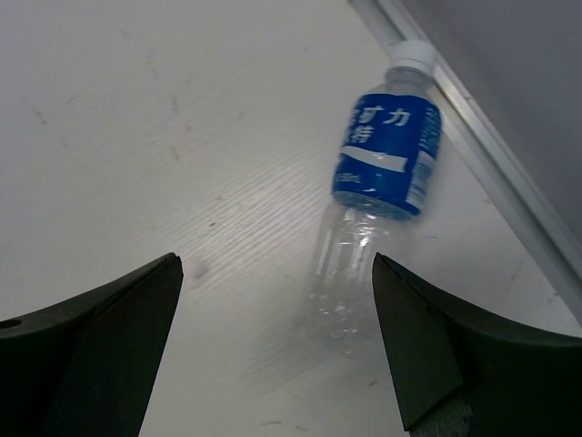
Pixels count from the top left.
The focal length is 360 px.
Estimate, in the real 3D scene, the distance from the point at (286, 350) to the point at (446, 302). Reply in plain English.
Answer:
8.0 inches or so.
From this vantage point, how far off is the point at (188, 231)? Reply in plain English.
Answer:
Approximately 11.5 inches.
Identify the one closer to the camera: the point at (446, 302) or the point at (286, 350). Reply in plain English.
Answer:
Pretty sure it's the point at (446, 302).
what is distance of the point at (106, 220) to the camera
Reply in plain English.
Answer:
I'd say 11.8 inches.
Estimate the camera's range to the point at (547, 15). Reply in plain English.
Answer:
8.2 inches or so.
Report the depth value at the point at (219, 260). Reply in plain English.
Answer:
Estimated at 11.3 inches.
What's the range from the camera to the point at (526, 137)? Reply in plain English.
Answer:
Its depth is about 10.8 inches.
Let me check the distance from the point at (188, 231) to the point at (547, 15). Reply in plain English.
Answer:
Around 11.0 inches.
